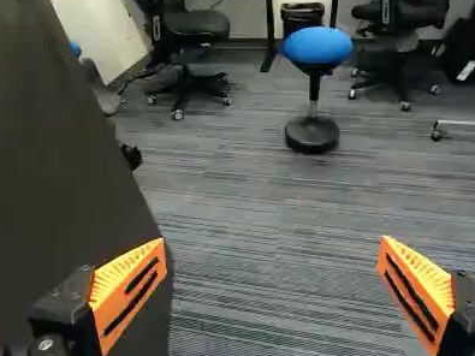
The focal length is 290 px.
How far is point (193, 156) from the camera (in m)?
1.678
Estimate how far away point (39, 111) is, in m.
0.446
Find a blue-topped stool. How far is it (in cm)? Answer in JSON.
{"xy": [316, 49], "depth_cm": 126.2}
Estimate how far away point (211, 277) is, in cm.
111.9
